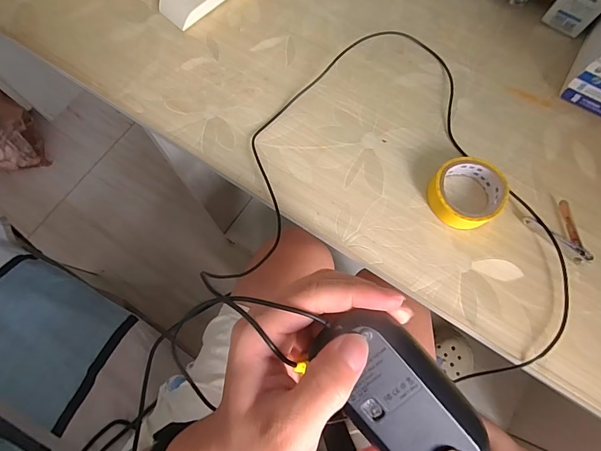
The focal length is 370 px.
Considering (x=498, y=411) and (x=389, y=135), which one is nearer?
(x=389, y=135)

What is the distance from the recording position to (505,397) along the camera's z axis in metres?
0.883

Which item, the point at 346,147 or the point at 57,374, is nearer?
the point at 346,147

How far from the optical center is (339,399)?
17.4 centimetres

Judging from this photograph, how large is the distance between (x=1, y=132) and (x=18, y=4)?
2.393 feet

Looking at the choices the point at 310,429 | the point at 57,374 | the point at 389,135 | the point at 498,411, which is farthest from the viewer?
the point at 498,411

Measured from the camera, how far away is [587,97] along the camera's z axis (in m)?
0.359

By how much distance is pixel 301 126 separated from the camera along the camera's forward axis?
361mm

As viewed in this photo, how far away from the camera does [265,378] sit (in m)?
0.193

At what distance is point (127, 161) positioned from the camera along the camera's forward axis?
1.084 meters

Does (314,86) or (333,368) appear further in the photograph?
(314,86)

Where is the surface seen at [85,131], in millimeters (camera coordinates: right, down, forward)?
(-648, -285, 1081)

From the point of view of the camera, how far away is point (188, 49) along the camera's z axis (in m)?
0.383

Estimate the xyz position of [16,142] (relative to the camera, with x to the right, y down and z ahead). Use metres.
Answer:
(-0.774, -0.227, 0.974)

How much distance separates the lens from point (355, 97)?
0.371 metres

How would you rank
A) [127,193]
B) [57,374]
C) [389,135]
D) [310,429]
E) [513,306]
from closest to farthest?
[310,429], [513,306], [389,135], [57,374], [127,193]

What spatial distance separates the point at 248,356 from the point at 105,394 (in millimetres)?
413

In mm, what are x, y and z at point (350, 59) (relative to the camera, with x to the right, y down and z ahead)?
(52, -176, 383)

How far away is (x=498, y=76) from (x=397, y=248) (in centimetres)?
22.0

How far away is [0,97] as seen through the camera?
948 millimetres

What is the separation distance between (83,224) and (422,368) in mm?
1070

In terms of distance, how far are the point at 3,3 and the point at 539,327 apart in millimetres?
617

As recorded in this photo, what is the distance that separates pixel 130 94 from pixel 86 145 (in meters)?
0.855
